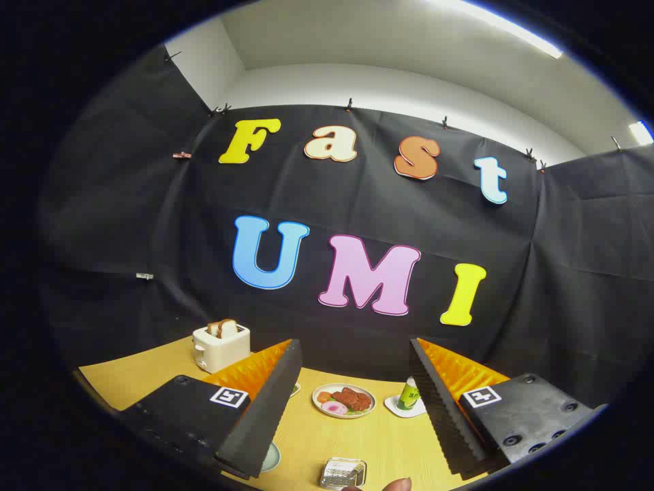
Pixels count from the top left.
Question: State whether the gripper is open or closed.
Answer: The gripper is open, with a wide gap between its two jaws.

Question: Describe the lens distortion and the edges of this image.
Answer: It looks like a wide fisheye view, with curved lines and dark, blacked-out corners.

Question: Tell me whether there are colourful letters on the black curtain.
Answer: Yes, large colourful letters are attached to the black curtain.

Question: From this vantage point, how far off is the surface at (304, 311)?
Answer: 86.2 centimeters.

